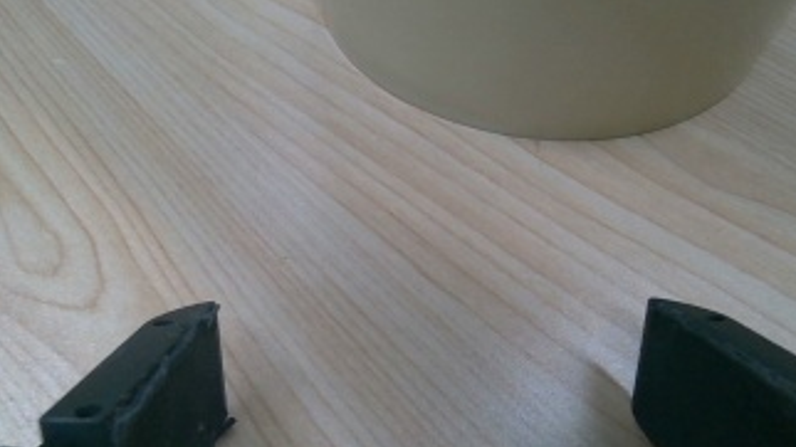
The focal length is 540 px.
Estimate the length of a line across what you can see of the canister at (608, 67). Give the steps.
True size ≈ 10.2 cm
Opposite edges: (357, 67), (752, 67)
Size in pixels = 752 - 357 = 395 px
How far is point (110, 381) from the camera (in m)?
0.064
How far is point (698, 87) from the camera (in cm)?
12.7
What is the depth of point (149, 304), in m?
0.113
